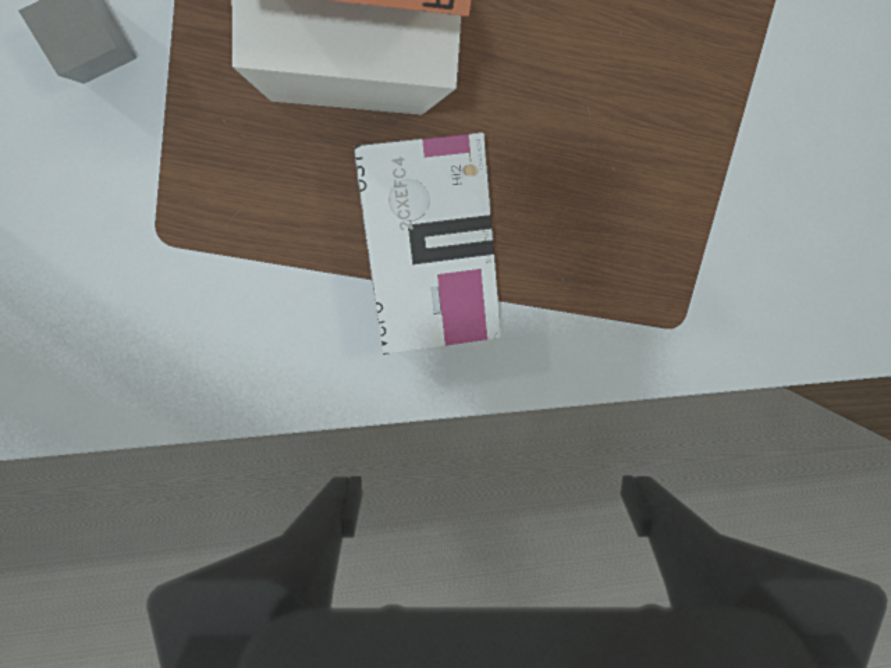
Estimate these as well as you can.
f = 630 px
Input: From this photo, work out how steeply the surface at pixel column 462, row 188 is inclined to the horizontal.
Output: 0 deg
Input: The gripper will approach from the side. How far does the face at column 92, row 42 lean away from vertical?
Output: 90 deg
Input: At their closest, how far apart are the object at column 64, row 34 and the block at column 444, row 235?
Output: 14 centimetres
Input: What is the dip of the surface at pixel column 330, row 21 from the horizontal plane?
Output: 0 deg
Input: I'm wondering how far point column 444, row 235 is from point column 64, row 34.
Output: 24 centimetres
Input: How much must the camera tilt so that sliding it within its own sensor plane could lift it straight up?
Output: 73 deg
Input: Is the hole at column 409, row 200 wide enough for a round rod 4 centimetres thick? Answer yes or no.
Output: no
